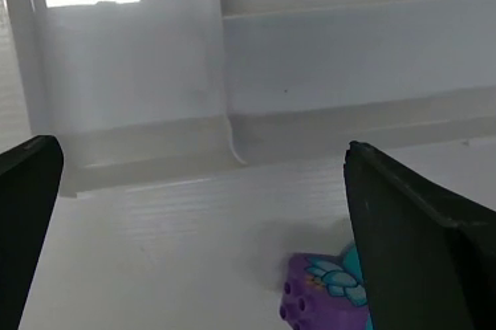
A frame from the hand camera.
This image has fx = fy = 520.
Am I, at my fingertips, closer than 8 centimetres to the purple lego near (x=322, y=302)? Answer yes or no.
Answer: No.
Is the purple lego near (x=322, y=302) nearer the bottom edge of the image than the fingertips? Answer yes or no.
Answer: Yes.
